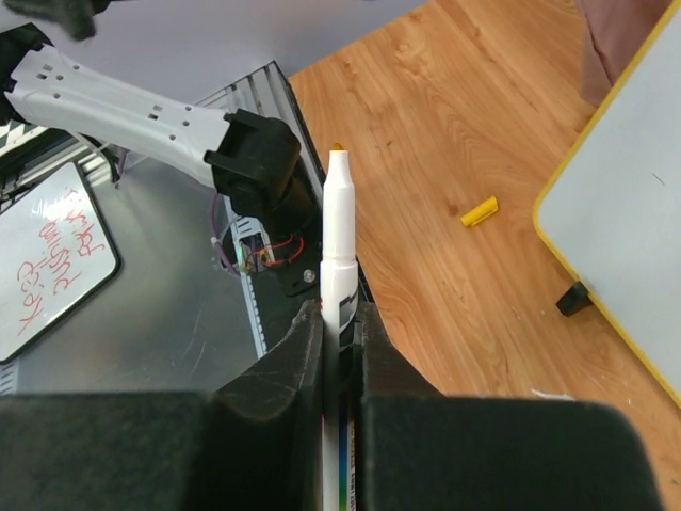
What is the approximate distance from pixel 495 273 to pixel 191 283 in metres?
0.360

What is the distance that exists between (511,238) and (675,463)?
8.77 inches

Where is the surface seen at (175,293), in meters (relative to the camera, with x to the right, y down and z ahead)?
(-0.202, 0.047, 0.573)

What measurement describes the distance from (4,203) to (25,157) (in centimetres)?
8.8

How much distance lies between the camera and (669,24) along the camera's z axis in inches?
11.13

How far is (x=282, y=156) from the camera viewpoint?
436mm

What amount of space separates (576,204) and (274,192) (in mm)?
266

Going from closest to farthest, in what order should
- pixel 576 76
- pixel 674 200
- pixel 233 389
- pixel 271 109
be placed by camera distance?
pixel 233 389 → pixel 674 200 → pixel 576 76 → pixel 271 109

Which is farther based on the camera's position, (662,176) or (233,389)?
(662,176)

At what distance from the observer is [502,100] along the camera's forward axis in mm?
524

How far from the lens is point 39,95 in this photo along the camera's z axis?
0.421 m

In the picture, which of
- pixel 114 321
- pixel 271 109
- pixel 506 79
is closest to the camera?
pixel 506 79

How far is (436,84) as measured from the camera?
576mm

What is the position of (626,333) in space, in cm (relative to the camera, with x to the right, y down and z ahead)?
(22.0, 6.0, 34.0)

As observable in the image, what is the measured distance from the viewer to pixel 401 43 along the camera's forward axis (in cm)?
63.6

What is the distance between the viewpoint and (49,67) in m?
0.431

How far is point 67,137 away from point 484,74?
723 millimetres

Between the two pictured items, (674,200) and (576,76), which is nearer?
(674,200)

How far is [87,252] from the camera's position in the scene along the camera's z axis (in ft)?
2.158

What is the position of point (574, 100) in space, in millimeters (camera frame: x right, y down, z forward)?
(258, -170, 487)

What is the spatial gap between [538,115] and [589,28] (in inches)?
5.55

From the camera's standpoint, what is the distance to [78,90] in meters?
0.428
